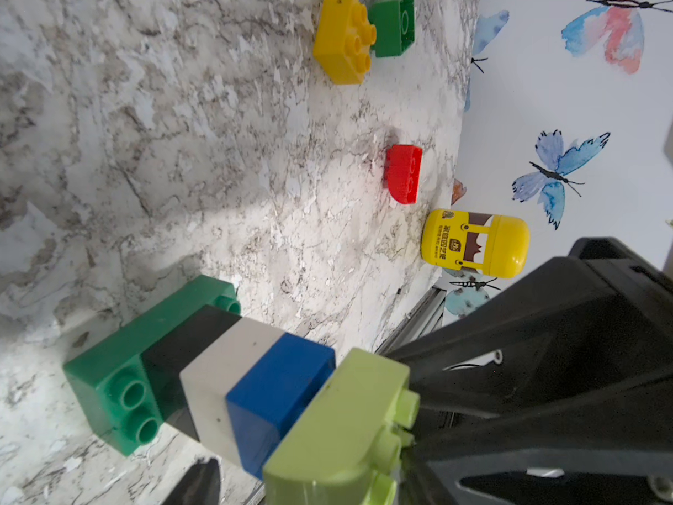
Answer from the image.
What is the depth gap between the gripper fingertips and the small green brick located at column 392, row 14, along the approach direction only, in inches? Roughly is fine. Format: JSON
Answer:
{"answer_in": 9}
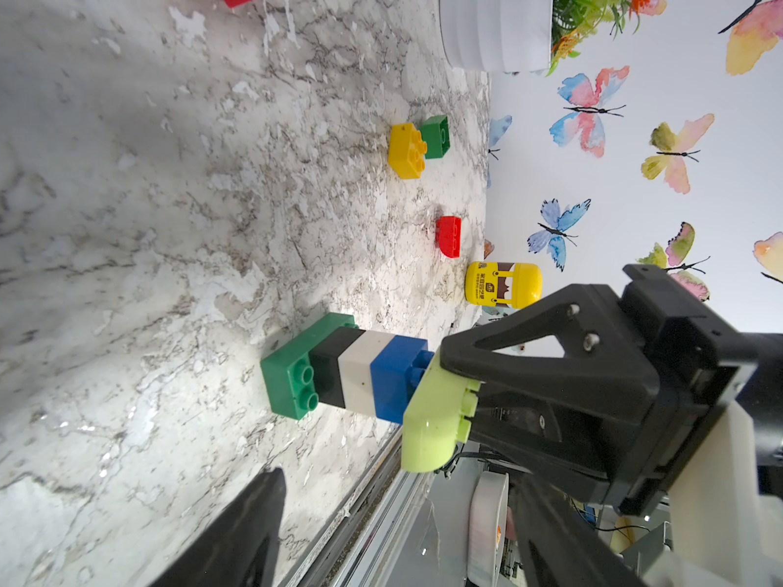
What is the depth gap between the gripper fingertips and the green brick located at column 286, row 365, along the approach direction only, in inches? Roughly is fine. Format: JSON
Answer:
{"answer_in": 3}
